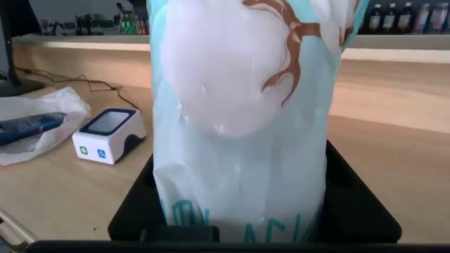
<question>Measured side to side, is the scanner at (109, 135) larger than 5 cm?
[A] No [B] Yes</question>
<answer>[B] Yes</answer>
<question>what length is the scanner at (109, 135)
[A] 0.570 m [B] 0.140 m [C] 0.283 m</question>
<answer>[B] 0.140 m</answer>
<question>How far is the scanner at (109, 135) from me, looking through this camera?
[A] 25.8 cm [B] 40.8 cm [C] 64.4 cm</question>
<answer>[B] 40.8 cm</answer>
